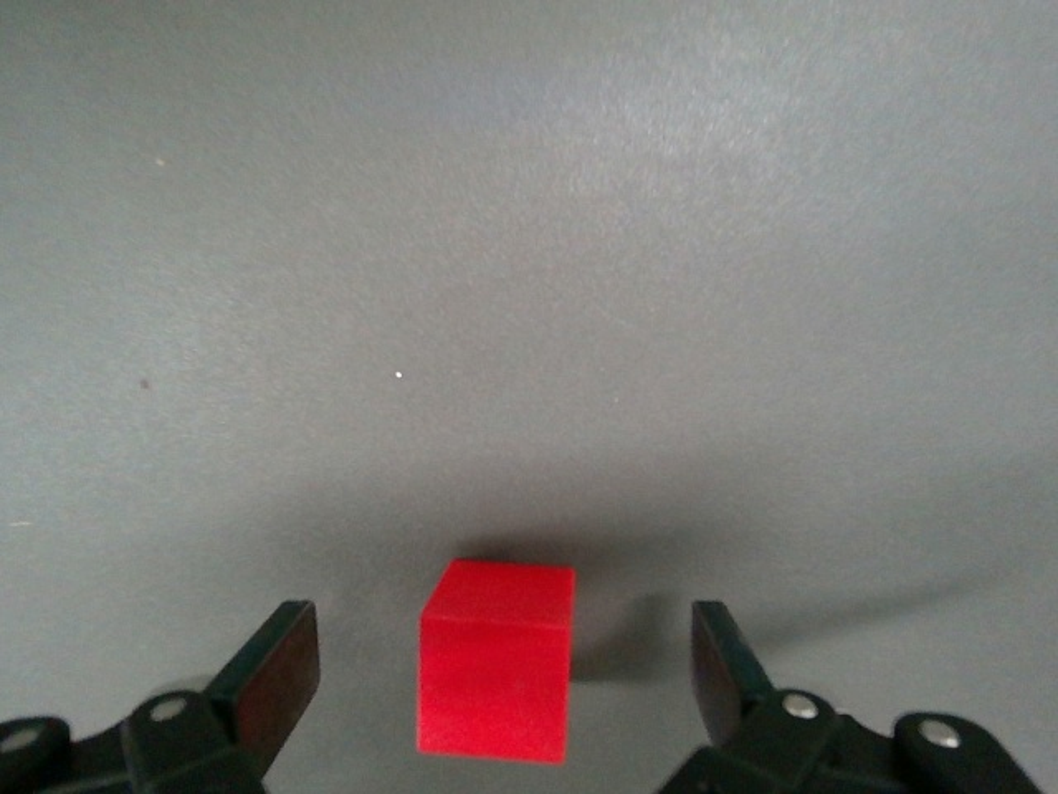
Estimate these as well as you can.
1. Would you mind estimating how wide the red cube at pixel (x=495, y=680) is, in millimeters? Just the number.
34
